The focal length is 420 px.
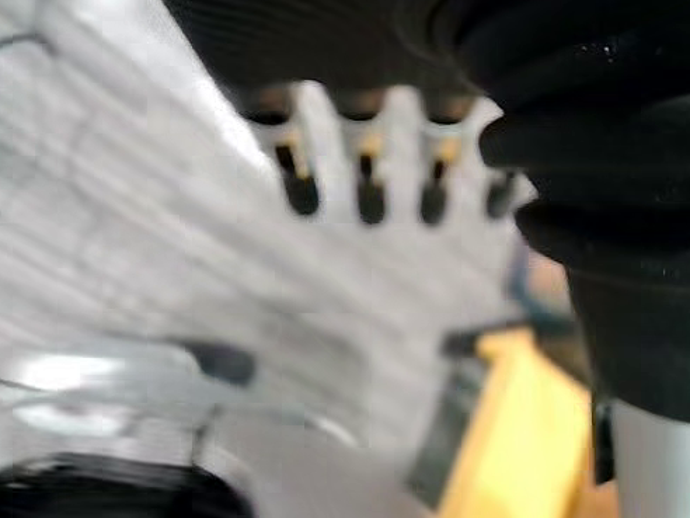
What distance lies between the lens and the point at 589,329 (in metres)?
0.070

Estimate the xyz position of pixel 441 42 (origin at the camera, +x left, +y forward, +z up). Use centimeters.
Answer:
(-1.7, 7.6, 3.7)

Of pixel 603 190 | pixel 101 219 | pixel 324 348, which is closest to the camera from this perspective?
pixel 603 190

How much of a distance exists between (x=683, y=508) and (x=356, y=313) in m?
0.547

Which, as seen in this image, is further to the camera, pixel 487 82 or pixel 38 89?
pixel 38 89

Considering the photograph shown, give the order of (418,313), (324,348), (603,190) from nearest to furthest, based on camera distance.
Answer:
(603,190) → (324,348) → (418,313)

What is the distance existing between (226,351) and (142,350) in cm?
8.9

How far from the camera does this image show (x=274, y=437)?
18.2 cm

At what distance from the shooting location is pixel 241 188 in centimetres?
58.5

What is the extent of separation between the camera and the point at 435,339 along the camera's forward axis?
0.652 metres

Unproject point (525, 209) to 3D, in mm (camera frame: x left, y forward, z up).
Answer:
(-34, 78, 9)

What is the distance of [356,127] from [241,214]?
0.456 meters

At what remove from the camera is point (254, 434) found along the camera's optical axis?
18.2 cm

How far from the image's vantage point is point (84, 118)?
53.0 centimetres

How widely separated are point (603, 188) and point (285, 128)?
0.336ft

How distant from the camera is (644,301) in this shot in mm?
59

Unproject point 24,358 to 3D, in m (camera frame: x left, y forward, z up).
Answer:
(0.318, 0.448, -0.101)

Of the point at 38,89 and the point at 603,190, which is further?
the point at 38,89

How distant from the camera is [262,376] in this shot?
20.99 inches

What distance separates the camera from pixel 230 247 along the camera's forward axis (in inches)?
22.00

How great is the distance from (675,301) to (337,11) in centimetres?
7.5

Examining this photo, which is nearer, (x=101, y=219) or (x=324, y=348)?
(x=101, y=219)

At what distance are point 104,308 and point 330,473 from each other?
41.5cm
